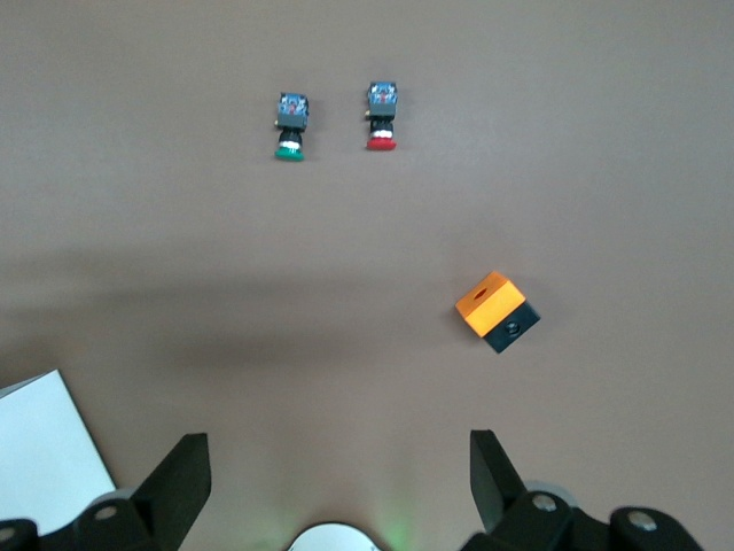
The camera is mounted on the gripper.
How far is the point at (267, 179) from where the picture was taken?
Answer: about 0.597 meters
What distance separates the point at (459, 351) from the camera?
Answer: about 0.635 meters
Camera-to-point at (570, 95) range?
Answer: about 0.568 meters
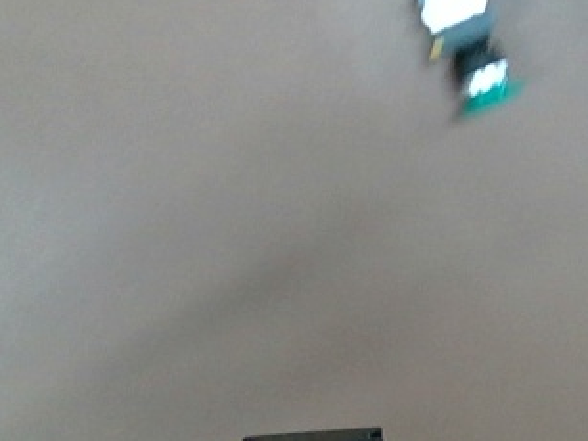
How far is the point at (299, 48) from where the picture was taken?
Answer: about 0.445 meters
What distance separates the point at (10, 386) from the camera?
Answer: about 0.523 meters
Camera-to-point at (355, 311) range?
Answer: about 0.479 meters
